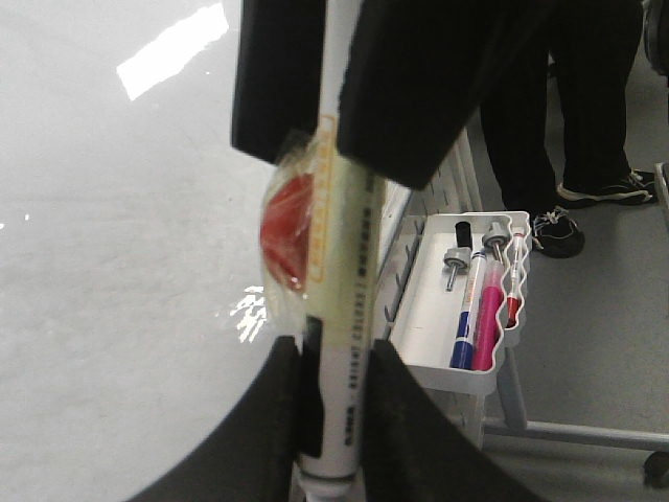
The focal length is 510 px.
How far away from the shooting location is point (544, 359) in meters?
1.24

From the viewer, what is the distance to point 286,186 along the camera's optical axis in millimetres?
122

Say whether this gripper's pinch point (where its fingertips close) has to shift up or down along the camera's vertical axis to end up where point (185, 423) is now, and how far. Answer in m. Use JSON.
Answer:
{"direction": "down", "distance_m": 0.041}

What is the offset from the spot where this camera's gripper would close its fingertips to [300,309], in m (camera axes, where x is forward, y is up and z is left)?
(0.004, 0.015, 0.008)

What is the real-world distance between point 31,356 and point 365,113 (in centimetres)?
16.4

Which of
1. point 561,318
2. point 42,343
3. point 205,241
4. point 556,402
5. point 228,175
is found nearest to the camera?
point 42,343

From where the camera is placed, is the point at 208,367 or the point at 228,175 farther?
the point at 228,175

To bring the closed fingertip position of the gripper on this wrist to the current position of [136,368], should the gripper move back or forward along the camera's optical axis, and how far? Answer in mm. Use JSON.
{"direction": "forward", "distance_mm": 85}

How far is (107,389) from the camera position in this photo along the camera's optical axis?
0.19 metres

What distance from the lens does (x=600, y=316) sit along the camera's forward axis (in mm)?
1288

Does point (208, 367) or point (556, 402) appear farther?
point (556, 402)

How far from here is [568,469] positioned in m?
1.04

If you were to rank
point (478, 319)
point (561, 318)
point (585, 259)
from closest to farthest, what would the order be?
point (478, 319), point (561, 318), point (585, 259)

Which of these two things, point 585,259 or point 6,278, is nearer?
point 6,278

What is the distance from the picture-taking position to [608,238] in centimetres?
148.7

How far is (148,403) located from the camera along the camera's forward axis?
19.6 cm

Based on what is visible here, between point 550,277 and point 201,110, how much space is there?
4.395ft

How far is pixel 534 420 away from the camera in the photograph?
1.12 m

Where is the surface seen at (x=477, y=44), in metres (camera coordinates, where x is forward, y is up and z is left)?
(0.090, 0.032, -0.025)

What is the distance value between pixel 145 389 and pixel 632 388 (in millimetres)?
1201

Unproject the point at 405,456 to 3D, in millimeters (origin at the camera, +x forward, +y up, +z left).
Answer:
(71, -31, -10)

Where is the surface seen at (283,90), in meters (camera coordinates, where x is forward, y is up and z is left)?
(0.127, 0.034, 0.013)

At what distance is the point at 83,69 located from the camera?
276 mm

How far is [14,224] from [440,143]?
189mm

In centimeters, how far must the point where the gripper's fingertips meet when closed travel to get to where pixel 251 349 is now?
12.1

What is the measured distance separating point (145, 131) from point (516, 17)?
0.739 feet

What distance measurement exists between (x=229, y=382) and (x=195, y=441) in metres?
0.03
